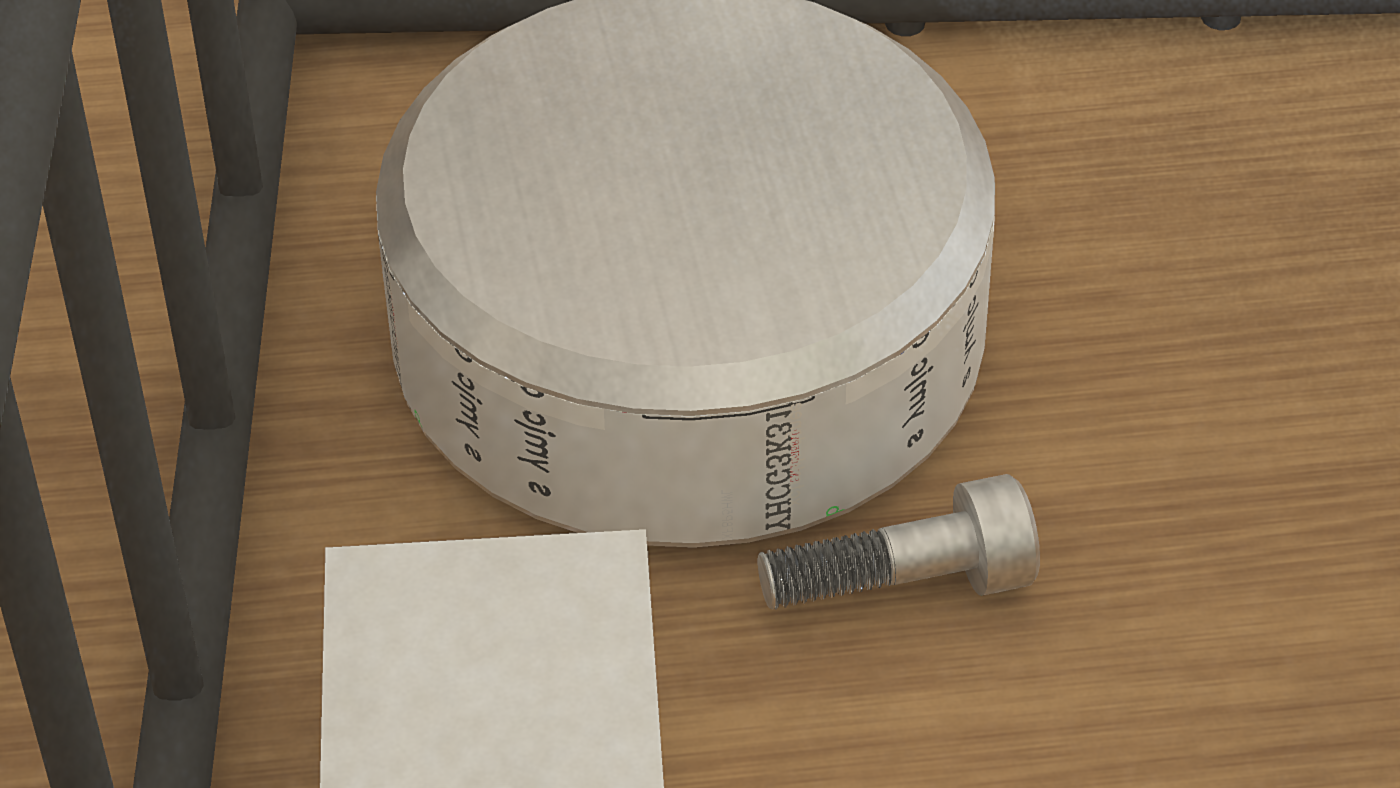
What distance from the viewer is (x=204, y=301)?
0.408 m

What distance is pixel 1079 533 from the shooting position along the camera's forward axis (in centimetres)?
42.4

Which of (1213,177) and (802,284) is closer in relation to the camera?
(802,284)

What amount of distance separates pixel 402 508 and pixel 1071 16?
0.140 m

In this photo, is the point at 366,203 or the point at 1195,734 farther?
the point at 366,203

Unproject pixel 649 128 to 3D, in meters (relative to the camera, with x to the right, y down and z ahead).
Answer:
(-0.007, -0.037, 0.429)

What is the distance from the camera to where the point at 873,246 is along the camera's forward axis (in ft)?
1.355

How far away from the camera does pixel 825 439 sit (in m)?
0.409

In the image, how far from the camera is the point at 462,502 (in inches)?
16.91

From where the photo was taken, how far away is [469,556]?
37.2 cm

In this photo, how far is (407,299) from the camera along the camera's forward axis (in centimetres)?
41.4

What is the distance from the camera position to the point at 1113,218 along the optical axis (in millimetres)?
467

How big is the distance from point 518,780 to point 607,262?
0.087 metres

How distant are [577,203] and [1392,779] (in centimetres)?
13.1

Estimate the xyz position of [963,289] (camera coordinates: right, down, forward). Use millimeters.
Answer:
(35, -14, 413)

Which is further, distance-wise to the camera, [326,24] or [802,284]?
[326,24]

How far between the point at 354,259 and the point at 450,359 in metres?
0.057
